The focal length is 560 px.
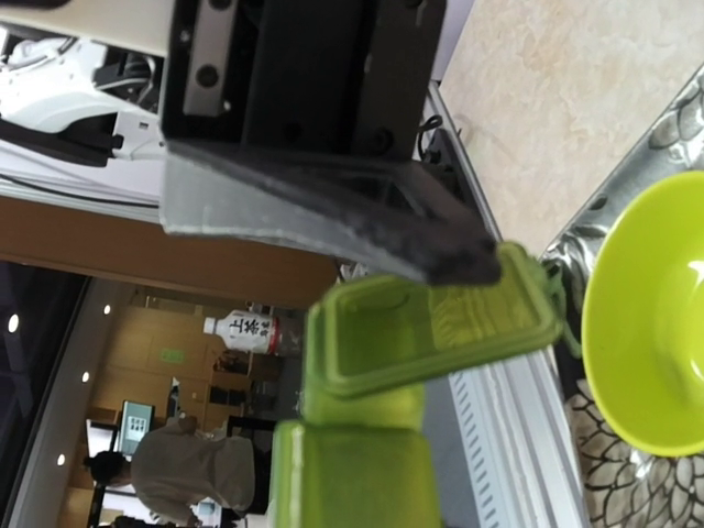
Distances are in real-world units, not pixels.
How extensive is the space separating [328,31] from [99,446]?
12.399ft

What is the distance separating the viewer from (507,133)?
0.494 meters

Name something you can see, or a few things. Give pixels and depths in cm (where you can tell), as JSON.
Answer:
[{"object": "green pillbox", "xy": [352, 463]}, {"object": "patterned plate", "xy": [616, 474], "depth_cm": 26.6}, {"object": "lime-green bowl", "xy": [649, 319], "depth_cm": 25.1}]

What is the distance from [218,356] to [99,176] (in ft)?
15.143

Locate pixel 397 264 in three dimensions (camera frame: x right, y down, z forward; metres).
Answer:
(0.007, 0.000, 0.081)

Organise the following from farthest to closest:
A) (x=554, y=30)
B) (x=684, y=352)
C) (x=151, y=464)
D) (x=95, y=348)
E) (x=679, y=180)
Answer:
(x=95, y=348), (x=151, y=464), (x=554, y=30), (x=684, y=352), (x=679, y=180)

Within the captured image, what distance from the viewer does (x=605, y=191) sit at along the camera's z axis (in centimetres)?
31.1

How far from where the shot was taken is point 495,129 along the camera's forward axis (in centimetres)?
52.0

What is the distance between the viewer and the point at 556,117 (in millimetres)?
418

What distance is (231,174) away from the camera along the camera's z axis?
4.30 inches

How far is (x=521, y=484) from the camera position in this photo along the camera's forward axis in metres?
0.372

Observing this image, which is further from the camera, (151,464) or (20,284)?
(20,284)

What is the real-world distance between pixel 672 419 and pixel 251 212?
20.6 cm

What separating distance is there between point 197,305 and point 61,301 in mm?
1419

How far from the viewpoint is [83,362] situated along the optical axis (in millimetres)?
5146

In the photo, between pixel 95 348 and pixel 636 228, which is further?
pixel 95 348

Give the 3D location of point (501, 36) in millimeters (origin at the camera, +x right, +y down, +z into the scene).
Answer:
(157, -232, 538)

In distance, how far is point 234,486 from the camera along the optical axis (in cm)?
261.9
